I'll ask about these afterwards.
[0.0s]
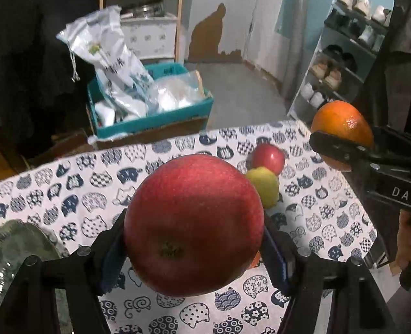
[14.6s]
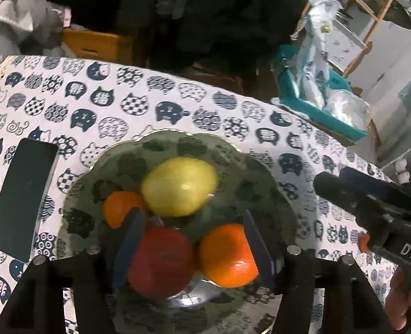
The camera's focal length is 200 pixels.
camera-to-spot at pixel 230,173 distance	10.3 inches
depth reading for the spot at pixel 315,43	14.6 inches
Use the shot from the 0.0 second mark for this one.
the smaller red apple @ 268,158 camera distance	14.6 inches
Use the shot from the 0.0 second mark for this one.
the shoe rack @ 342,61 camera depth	31.4 inches
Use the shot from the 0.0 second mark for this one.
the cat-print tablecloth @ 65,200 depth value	10.7 inches
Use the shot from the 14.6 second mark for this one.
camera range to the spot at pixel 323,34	13.3 inches
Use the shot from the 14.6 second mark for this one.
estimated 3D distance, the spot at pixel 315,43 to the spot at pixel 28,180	24.7 inches
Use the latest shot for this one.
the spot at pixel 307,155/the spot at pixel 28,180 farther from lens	the spot at pixel 307,155
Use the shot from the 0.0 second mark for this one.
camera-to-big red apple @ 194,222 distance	2.8 inches
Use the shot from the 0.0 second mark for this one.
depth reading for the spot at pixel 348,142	4.6 inches
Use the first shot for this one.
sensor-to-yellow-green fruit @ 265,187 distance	13.2 inches
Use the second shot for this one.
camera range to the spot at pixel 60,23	16.9 inches
